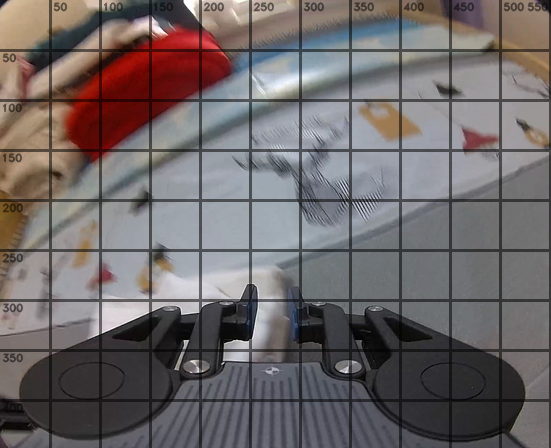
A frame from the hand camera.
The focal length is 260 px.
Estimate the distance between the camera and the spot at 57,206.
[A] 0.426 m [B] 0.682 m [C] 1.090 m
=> B
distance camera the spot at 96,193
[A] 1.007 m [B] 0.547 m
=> B
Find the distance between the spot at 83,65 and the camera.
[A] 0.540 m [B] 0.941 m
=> A
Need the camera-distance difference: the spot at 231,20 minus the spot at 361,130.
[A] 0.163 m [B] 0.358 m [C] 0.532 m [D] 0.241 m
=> C
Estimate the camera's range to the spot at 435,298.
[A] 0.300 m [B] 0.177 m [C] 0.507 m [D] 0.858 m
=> B
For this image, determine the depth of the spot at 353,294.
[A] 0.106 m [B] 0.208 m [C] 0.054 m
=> B
